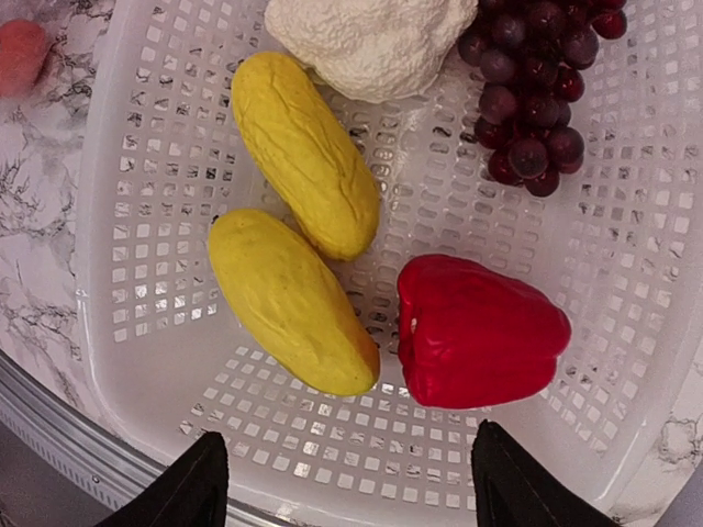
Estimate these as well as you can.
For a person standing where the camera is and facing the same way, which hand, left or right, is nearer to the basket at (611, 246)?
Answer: right
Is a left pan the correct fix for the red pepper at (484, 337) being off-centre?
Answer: no
